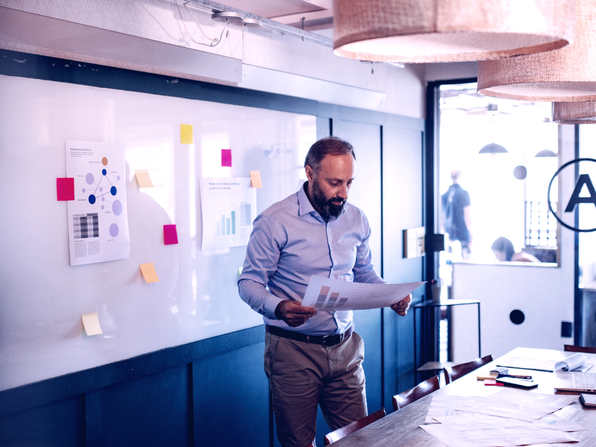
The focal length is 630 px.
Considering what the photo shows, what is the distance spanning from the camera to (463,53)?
4.97 feet

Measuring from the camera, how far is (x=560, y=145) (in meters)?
5.11

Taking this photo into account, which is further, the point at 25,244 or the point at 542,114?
the point at 542,114

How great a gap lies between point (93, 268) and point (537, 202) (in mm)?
3815

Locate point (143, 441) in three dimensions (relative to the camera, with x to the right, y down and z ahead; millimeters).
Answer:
(-753, 1062, 3104)

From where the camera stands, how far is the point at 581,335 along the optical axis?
509 cm

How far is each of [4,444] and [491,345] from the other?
13.6ft

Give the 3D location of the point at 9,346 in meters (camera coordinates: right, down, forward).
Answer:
(-1.13, 0.49, 2.53)

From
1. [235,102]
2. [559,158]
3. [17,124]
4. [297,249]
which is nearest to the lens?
[17,124]

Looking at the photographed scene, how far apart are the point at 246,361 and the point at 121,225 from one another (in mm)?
1234

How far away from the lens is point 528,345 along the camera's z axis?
5322 mm

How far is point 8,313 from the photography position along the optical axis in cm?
252

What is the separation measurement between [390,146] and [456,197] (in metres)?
0.94

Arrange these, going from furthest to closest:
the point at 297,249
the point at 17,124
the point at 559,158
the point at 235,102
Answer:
the point at 559,158 → the point at 235,102 → the point at 297,249 → the point at 17,124

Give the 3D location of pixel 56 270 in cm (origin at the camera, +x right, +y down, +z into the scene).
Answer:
(-101, 20, 268)

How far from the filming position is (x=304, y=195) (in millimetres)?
3118

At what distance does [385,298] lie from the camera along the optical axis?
9.25ft

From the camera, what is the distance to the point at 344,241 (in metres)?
3.22

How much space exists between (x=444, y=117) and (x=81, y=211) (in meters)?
3.88

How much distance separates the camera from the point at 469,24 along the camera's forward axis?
1.20 metres

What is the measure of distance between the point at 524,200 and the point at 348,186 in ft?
9.15

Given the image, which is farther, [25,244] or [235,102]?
[235,102]
